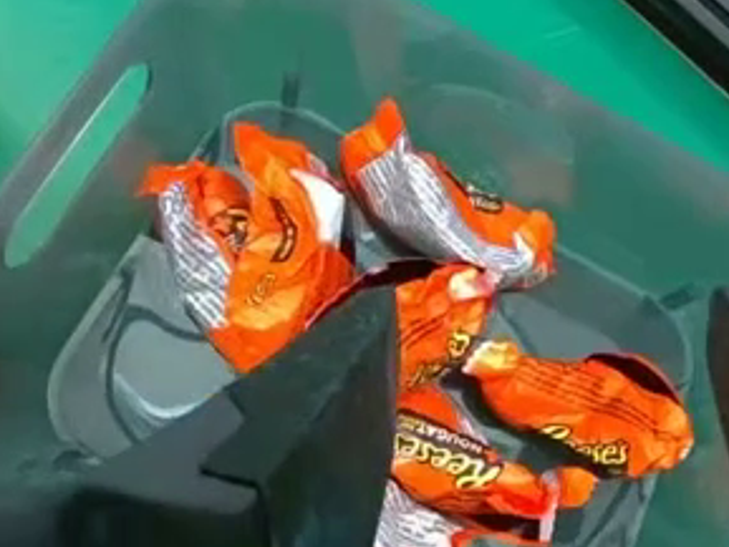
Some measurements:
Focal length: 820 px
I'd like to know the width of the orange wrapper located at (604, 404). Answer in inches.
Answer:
roughly 1.1 inches
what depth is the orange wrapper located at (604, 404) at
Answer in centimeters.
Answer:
roughly 23.6 centimeters
